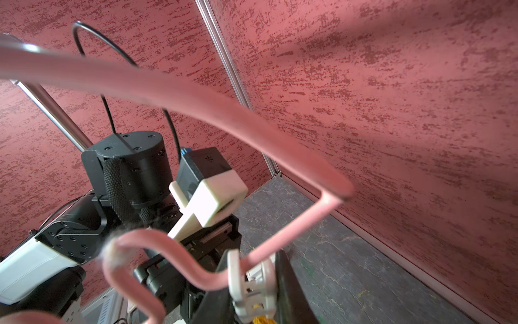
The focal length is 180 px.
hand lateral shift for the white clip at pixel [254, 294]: 1 millimeter to the left
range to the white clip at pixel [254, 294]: 80 millimeters
